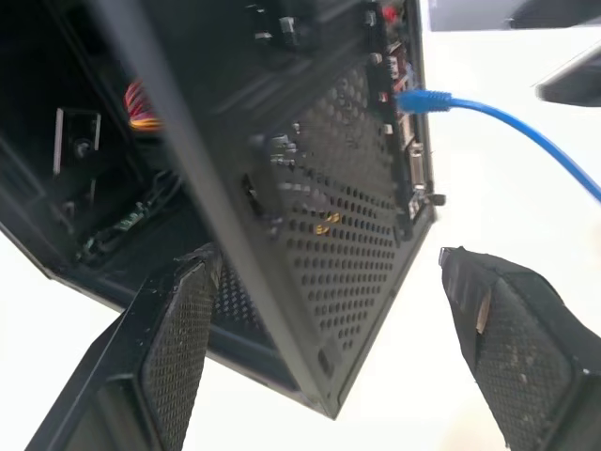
**In this picture, how far from the camera is pixel (377, 338)?
1) 23.3 centimeters
2) 11.2 centimeters
3) 48.5 centimeters**
1) 23.3 centimeters

**Which is farther away in this picture, pixel (158, 374) or pixel (45, 194)?
1) pixel (45, 194)
2) pixel (158, 374)**
1) pixel (45, 194)

**What is the distance between the camera and pixel (536, 426)?
1) 3.7 centimeters
2) 2.1 centimeters
3) 6.3 centimeters
4) 10.9 centimeters**
3) 6.3 centimeters

**Can you tell how far pixel (317, 306) is from the camera?
1) 28.6 centimeters
2) 48.8 centimeters
3) 83.0 centimeters
4) 16.8 centimeters**
4) 16.8 centimeters

